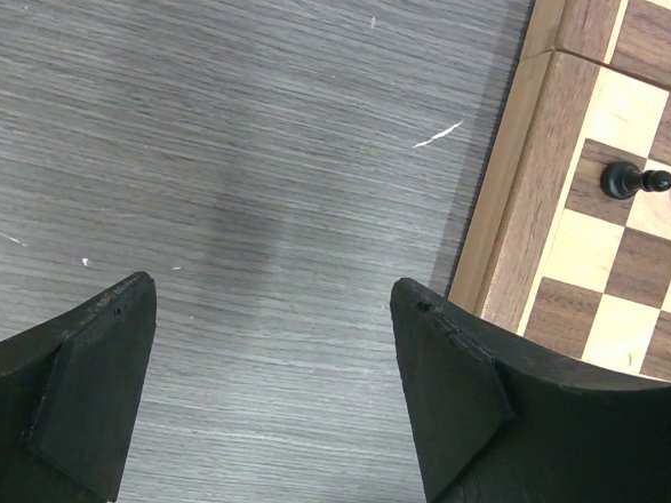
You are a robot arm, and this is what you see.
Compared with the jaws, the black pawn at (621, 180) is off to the right.
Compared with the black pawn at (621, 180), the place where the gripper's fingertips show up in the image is lower.
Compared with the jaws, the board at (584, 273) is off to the right.
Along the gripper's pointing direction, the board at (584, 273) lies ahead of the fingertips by 4 centimeters.
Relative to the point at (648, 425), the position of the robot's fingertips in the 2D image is higher.
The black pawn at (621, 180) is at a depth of 20 centimeters.
